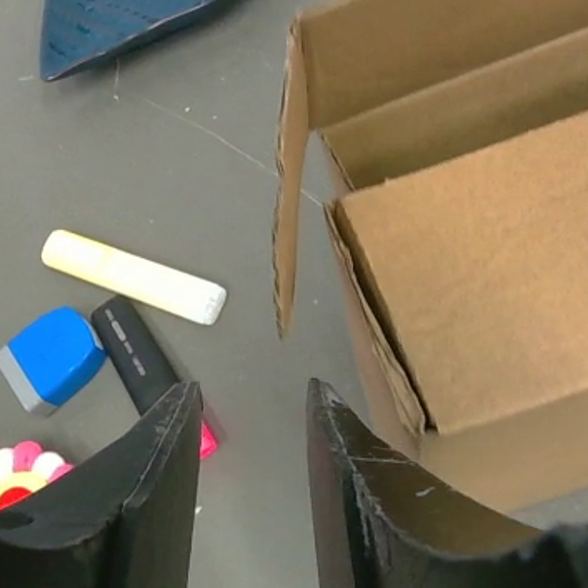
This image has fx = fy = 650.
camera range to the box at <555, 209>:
15.1 centimetres
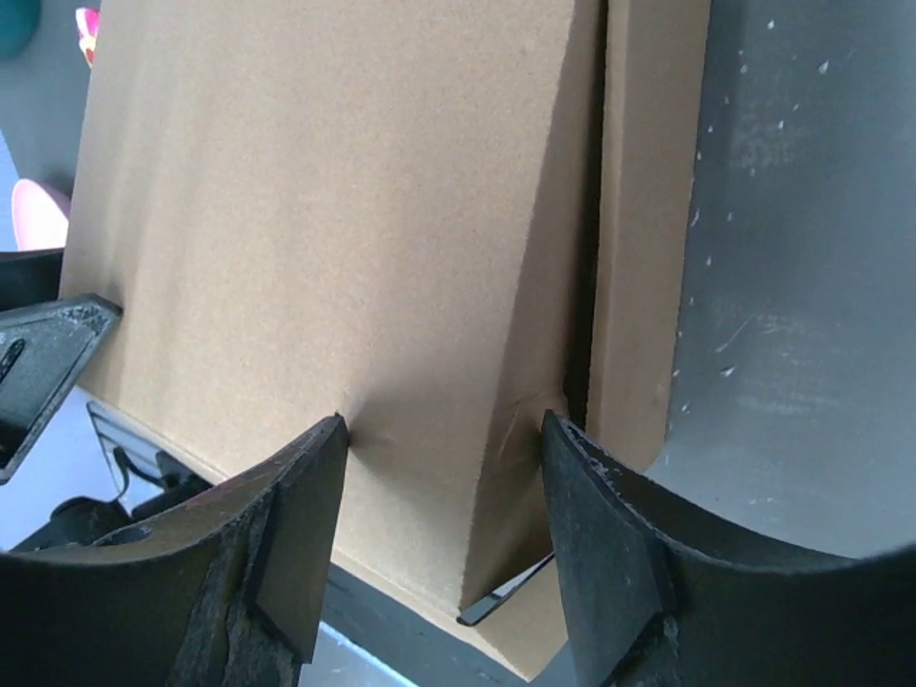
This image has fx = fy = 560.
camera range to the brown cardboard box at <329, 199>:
16.0 centimetres
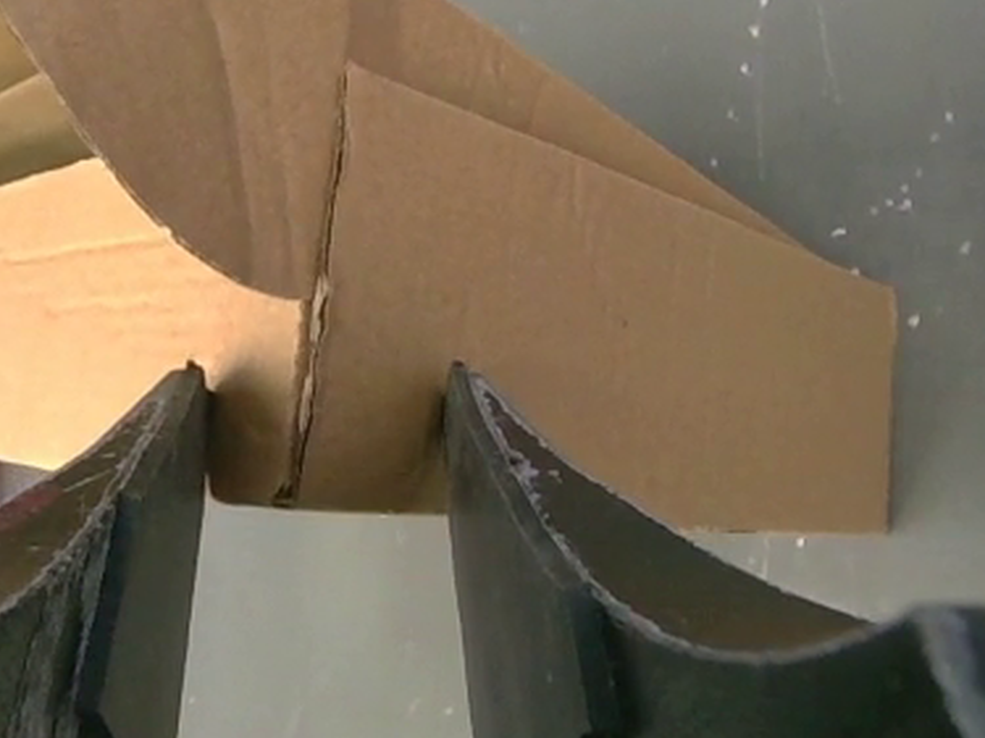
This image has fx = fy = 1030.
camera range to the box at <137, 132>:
12.9 centimetres
